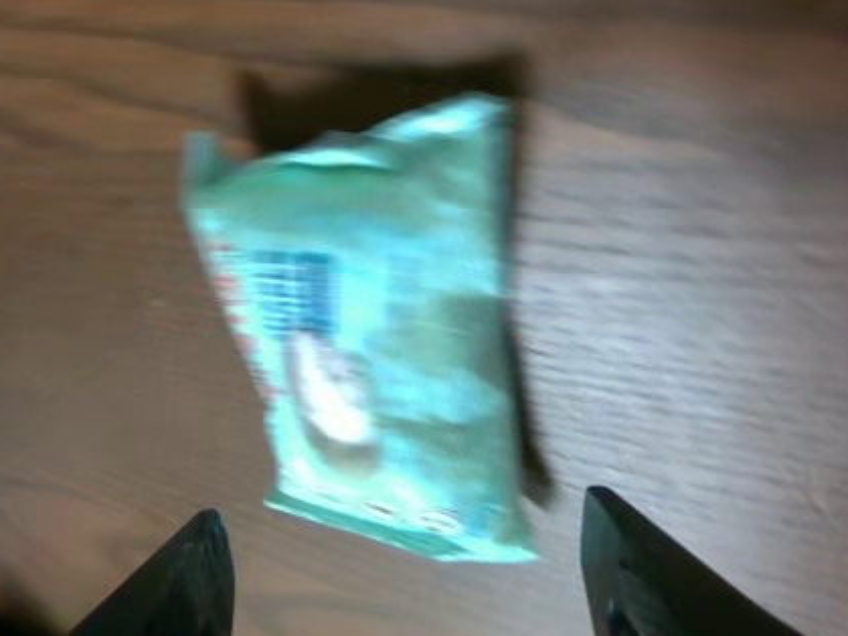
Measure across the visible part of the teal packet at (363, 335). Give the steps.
Physical span ≈ 6.2 cm
Opposite edges: (239, 343), (502, 328)
Apparent span = √((502 − 239)² + (343 − 328)²) = 263 px
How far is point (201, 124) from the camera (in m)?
0.170
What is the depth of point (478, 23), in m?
0.127
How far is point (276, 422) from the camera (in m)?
0.169
